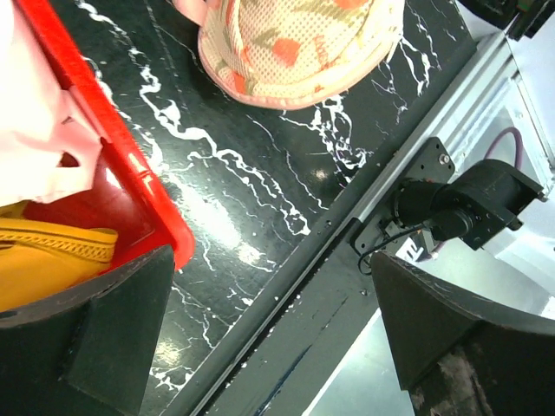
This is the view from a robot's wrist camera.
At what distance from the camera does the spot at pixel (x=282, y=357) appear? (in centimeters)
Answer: 40.8
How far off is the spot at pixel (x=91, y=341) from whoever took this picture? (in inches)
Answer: 3.3
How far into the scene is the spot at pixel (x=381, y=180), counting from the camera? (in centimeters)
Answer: 44.8
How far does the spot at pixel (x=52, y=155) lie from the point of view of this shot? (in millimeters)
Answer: 238
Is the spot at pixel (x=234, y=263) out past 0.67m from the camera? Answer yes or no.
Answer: no
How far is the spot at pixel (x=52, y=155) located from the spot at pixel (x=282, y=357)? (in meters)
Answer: 0.321
